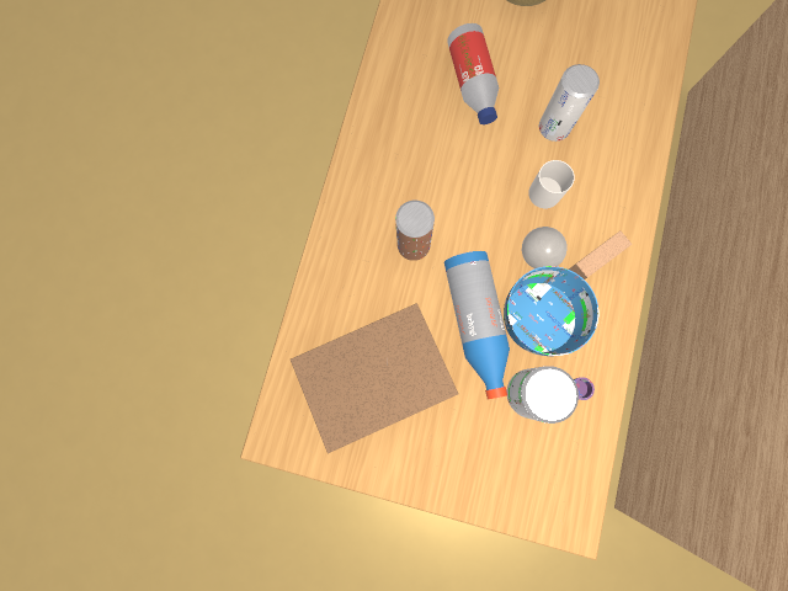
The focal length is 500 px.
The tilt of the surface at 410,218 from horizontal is 0°.
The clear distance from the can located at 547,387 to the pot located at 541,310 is 17 mm.
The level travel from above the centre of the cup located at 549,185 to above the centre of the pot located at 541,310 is 205 mm.
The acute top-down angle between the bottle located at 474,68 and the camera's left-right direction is 77°.
